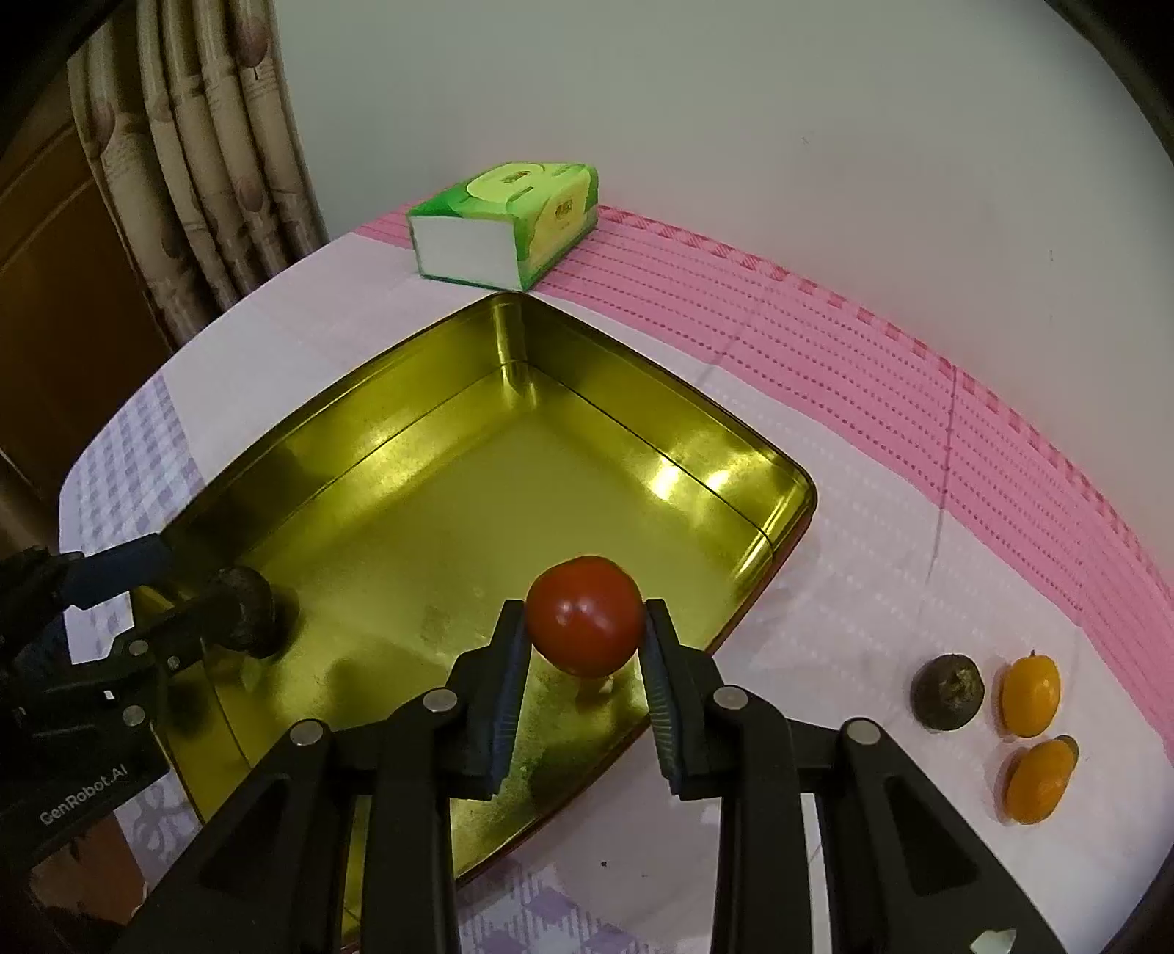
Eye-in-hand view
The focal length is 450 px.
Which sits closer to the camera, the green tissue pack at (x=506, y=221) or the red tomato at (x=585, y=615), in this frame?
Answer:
the red tomato
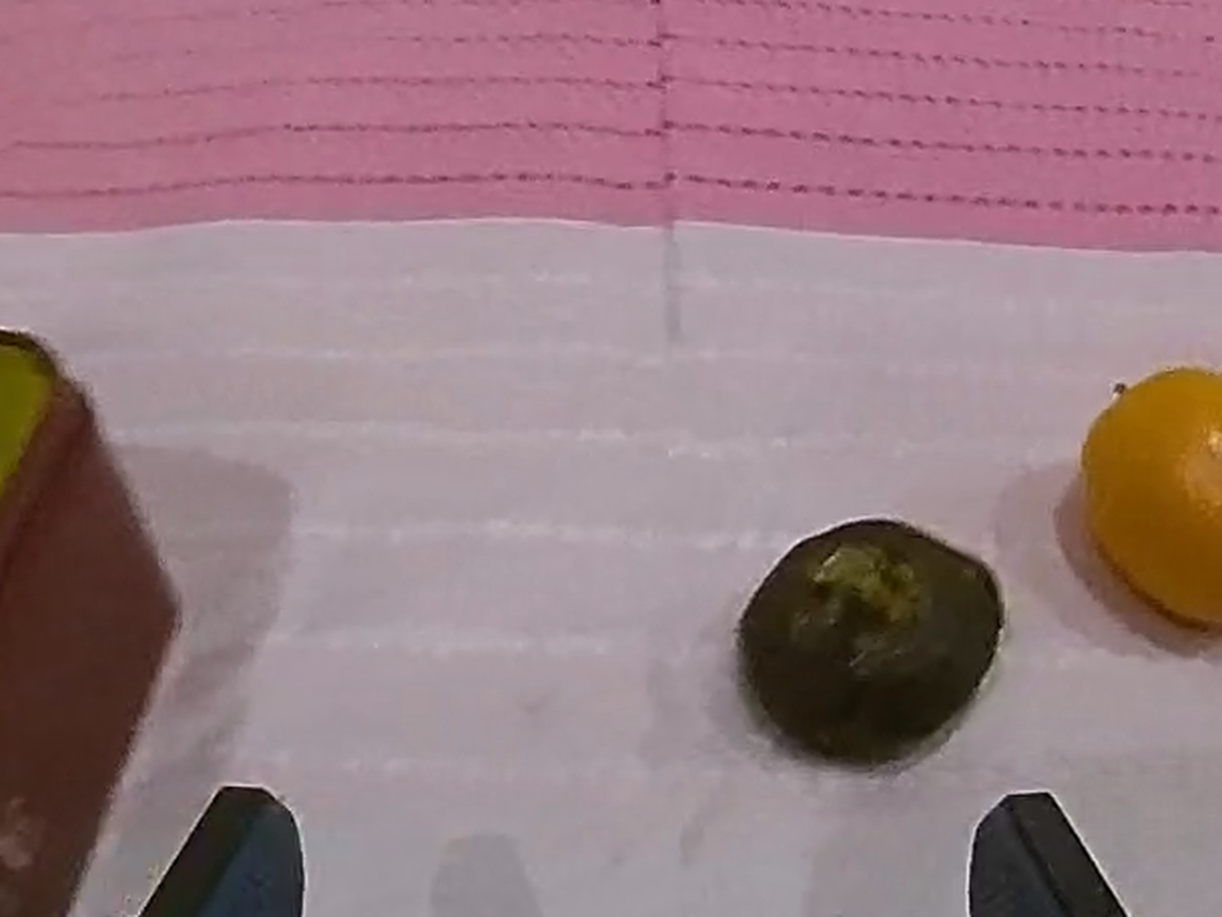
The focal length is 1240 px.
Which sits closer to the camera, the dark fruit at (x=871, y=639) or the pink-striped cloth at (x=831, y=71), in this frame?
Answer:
the dark fruit
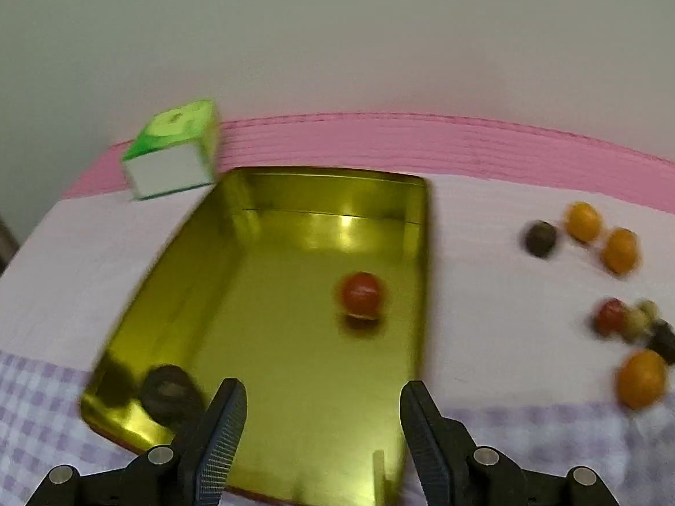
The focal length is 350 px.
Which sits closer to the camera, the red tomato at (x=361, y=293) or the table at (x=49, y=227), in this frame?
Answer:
the red tomato
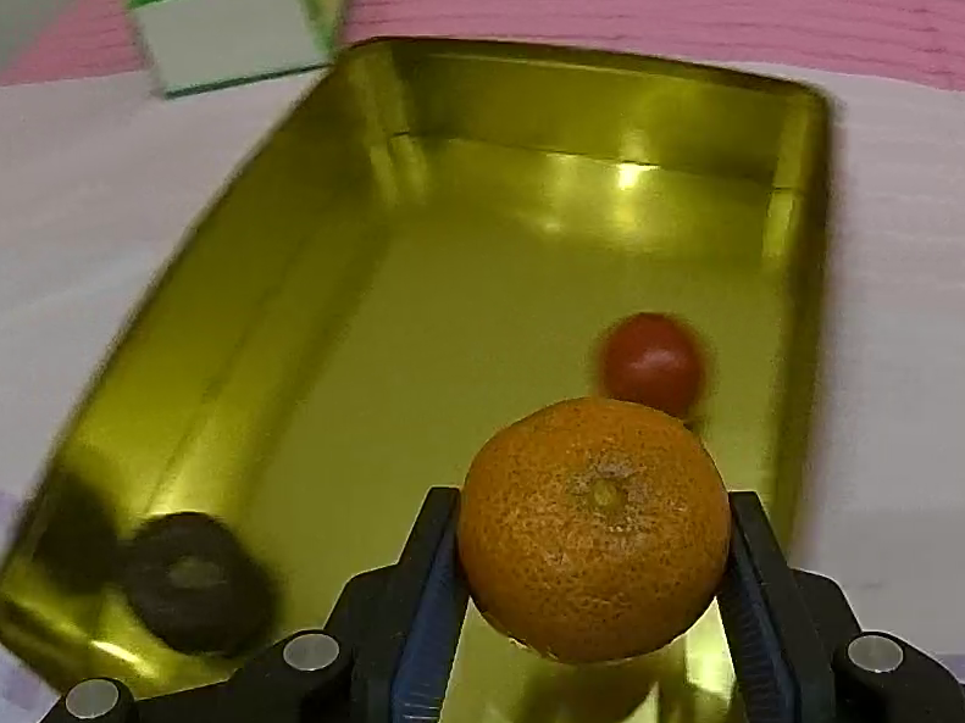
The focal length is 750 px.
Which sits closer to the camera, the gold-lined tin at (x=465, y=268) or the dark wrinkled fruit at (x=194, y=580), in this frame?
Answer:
the dark wrinkled fruit
